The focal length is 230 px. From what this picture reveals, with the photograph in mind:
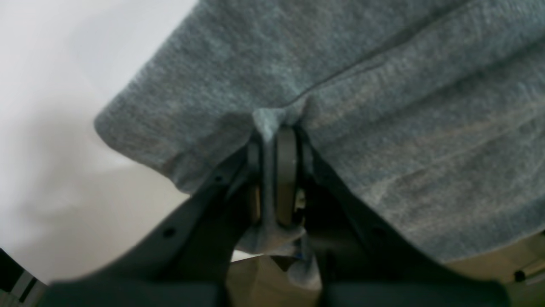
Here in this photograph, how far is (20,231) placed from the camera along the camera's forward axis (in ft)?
0.648

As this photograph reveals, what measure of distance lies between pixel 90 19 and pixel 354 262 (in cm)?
17.2

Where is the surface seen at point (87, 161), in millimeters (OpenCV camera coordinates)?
(-136, 4, 165)

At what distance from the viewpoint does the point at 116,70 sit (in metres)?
0.140

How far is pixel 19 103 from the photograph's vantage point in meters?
0.145

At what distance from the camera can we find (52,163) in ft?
0.545

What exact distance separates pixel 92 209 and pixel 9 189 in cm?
6.5

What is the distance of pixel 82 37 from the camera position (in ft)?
0.423

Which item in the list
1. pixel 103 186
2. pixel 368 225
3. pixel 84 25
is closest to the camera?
pixel 368 225

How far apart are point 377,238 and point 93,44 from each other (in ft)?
0.566

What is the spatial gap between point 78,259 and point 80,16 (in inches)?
8.09

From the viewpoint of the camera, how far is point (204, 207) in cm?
7.2

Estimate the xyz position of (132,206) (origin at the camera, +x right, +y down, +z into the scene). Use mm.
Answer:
(-112, 39, 178)

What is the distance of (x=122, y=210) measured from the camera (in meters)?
0.181

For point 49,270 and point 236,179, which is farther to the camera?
point 49,270

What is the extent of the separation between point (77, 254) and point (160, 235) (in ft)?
0.719

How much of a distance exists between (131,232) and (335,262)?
0.597 ft

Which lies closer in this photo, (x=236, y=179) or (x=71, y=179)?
(x=236, y=179)

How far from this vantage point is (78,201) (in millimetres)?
179

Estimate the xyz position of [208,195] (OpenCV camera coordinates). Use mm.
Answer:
(-23, 13, 78)

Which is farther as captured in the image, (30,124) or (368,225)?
(30,124)

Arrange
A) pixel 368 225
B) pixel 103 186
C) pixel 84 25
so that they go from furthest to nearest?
pixel 103 186, pixel 84 25, pixel 368 225

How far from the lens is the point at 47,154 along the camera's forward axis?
163 millimetres
